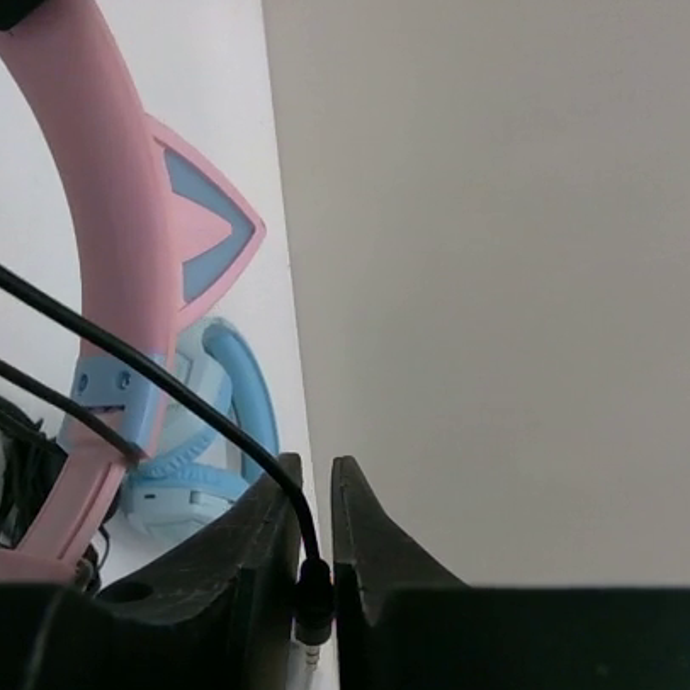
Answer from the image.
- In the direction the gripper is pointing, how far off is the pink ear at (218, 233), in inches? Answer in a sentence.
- In the pointing direction, the distance still to close between the jaws and the pink ear at (218, 233) is 2.5 in.
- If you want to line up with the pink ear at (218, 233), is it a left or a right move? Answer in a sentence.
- With respect to the fingers, the pink ear at (218, 233) is located on the left.
